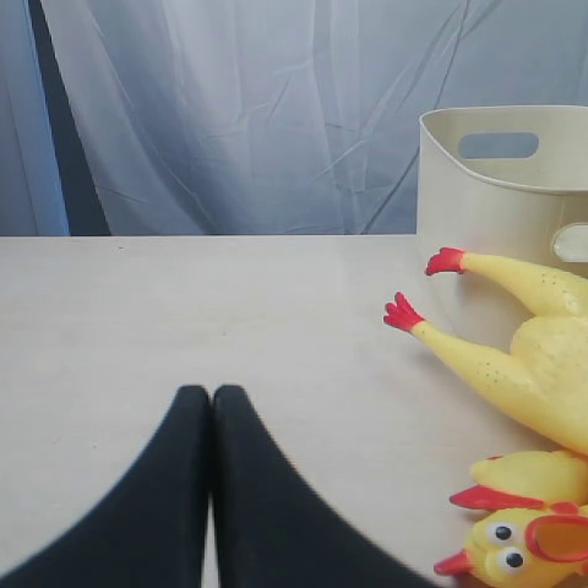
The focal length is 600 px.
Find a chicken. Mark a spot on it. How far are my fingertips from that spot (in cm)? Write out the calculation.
Where the fingertips would meet: at (215, 426), depth ~ 12.0 cm
Chicken: at (544, 385), depth ~ 32.8 cm
Ahead = object depth - fingertip depth = 32.8 - 12.0 = 20.8 cm
Right of the fingertips ~ 18.0 cm
Down from the fingertips ~ 3.2 cm
Straight-line distance = sqrt(ahead**2 + right**2 + down**2) = sqrt(20.8**2 + 18.0**2 + 3.2**2) = 27.7 cm
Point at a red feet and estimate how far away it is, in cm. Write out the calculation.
Pixel: (402, 317)
Edge pixels: (389, 325), (411, 306)
Apparent size = sqrt((411 - 389)**2 + (325 - 306)**2) = 29 px
True size ~ 2.2 cm
Depth = focal length * true size / apparent size = 600 * 2.2 / 29 = 45.5 cm
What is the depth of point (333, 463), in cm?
37.8
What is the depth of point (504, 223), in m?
0.405
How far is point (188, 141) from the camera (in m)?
0.876
